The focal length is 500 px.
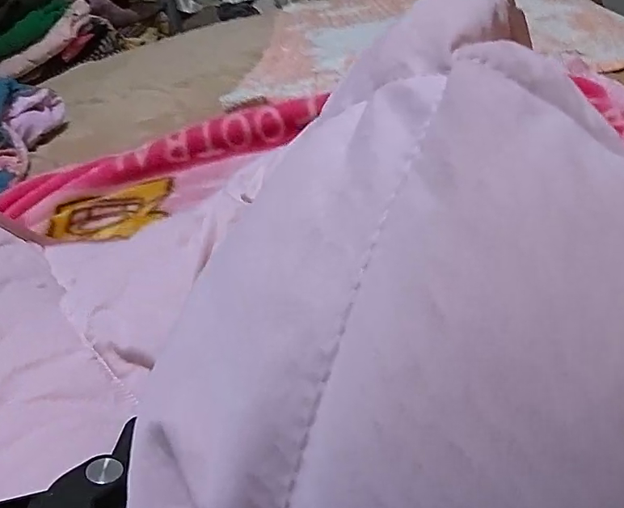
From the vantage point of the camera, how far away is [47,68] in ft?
5.71

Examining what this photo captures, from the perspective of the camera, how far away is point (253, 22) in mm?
1383

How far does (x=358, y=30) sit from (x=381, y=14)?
0.463 ft

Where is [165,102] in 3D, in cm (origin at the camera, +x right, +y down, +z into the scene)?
(-28.4, -29.8, 90.9)

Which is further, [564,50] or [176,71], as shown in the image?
[176,71]

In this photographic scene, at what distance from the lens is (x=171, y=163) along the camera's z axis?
1.929 ft

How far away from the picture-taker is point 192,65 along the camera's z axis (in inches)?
43.93

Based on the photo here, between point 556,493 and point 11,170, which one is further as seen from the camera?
point 11,170

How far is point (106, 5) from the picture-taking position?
1875 millimetres

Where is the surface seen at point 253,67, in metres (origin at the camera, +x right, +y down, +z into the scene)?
(-0.114, -0.375, 0.945)

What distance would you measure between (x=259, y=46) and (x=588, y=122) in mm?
1117

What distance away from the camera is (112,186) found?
1.928ft

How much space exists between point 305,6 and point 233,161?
3.493 feet

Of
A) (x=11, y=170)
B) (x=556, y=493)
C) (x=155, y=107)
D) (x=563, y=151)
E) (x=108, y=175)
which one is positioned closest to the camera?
(x=556, y=493)

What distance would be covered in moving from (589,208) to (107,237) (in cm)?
51.9

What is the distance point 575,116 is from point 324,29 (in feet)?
3.60

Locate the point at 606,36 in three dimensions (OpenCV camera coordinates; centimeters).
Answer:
(49.9, -36.0, 66.6)

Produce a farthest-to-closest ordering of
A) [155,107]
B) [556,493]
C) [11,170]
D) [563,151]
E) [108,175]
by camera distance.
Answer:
[155,107]
[11,170]
[108,175]
[563,151]
[556,493]

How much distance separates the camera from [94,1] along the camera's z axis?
1.84 m

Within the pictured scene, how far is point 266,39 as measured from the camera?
1.14 m

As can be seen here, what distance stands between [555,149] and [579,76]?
553 mm

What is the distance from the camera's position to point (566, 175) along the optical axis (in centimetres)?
7.7

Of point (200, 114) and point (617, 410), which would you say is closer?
point (617, 410)
